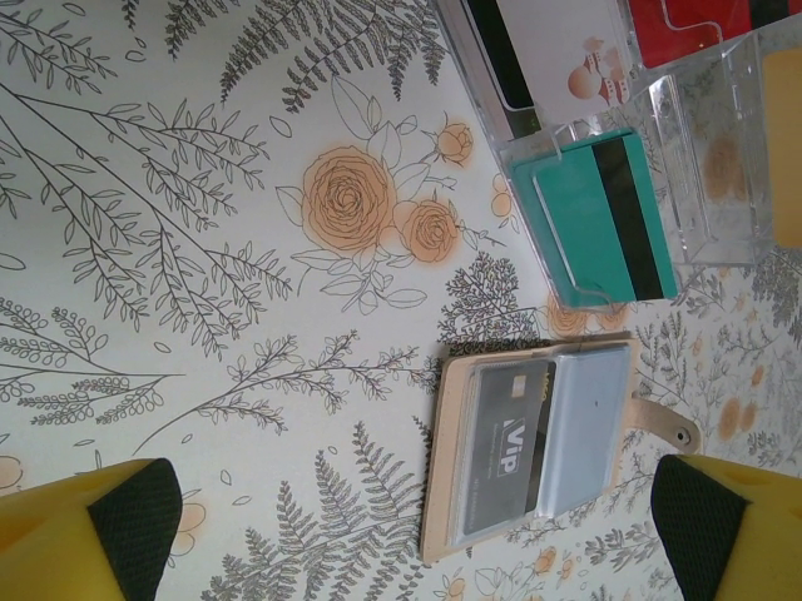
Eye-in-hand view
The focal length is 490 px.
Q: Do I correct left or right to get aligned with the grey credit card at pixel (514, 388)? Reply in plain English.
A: The grey credit card lies to the gripper's right.
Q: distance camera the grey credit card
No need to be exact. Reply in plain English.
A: From the viewpoint of this photo, the grey credit card is 24 cm away.
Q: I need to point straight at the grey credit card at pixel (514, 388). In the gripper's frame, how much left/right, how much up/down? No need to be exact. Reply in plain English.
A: To center the grey credit card at pixel (514, 388) on the tool axis, the gripper moves 5 cm right and 7 cm down.
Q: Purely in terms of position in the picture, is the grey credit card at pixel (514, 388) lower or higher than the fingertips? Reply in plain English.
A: In the picture, the grey credit card at pixel (514, 388) appears higher than the fingertips.
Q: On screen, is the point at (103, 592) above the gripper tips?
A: No.
